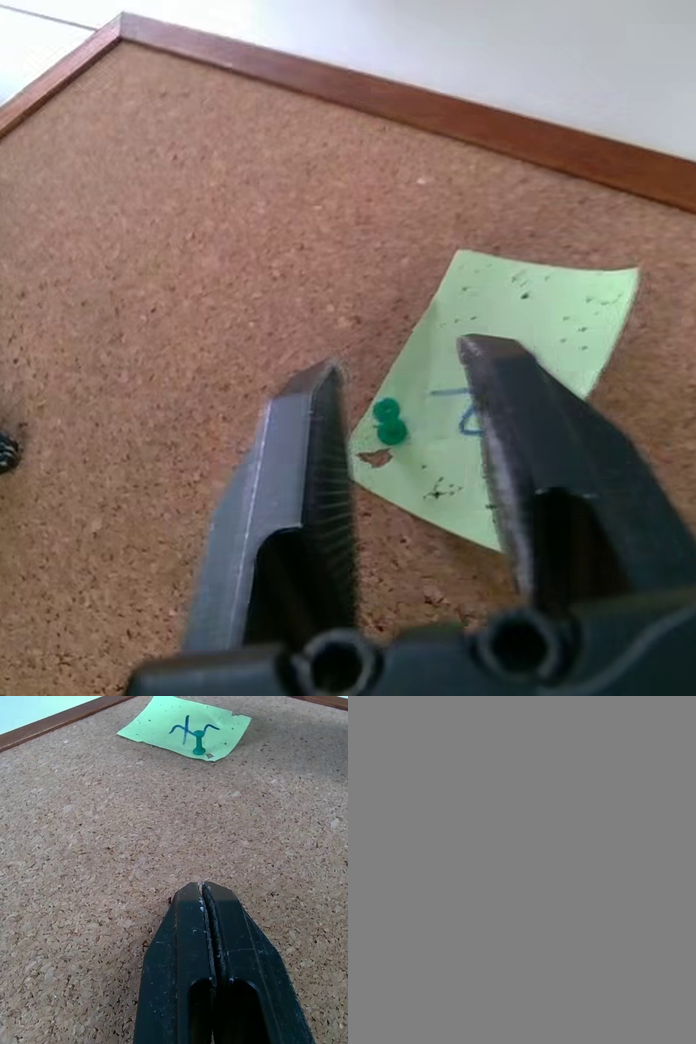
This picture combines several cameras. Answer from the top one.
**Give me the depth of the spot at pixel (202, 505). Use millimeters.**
Depth: 150 mm.

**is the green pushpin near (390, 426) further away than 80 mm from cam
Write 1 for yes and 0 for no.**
1

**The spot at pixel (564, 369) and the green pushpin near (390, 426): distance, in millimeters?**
49 mm

